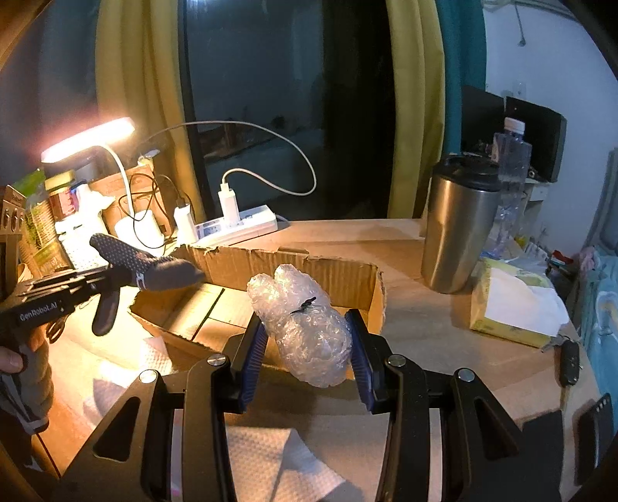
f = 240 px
Input: Which is nearer to us in this shot, the steel tumbler near (460,228) or the surface at (343,408)? Tell me briefly.
Output: The surface at (343,408), by the look of it.
Input: Tell me how far into the scene the box near (348,278) sits, measured from the camera. A rough figure will do. Tell me briefly.
Output: Estimated at 25 cm.
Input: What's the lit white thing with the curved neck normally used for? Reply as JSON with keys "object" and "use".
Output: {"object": "desk lamp", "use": "lighting up a work surface"}
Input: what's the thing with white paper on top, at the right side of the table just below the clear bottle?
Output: It's a box of tissues.
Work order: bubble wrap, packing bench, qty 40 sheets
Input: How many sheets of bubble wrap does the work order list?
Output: The work order lists 40 sheets of bubble wrap.
Input: Please determine how far apart the steel tumbler near (460,228) and the box near (348,278) are. A rough figure will do. Answer in a sentence.
Output: I'd say 14 cm.
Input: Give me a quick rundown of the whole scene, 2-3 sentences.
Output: A black gripper is holding a crumpled clear plastic bundle over an open cardboard box on a wooden-looking table. A lit lamp, a power strip and assorted containers sit at the back left, with a metal tumbler, a plastic bottle and a tissue box on the right. Behind the table is a dark window with yellow and teal curtains, and a second hand-held gripper comes in from the left.
